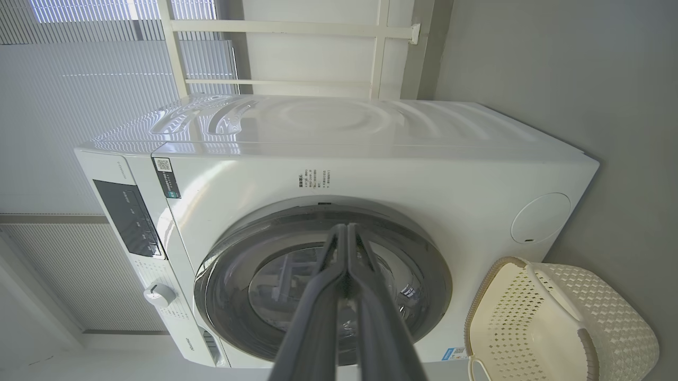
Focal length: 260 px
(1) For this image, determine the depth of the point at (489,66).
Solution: The point at (489,66) sits about 68.0 cm away.
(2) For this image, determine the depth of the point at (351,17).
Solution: The point at (351,17) sits about 96.4 cm away.
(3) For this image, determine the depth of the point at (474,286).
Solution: The point at (474,286) sits about 47.4 cm away.
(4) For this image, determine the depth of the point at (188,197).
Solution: The point at (188,197) sits about 36.9 cm away.
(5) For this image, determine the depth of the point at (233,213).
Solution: The point at (233,213) sits about 38.0 cm away.
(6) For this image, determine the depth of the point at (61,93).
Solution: The point at (61,93) sits about 103.7 cm away.
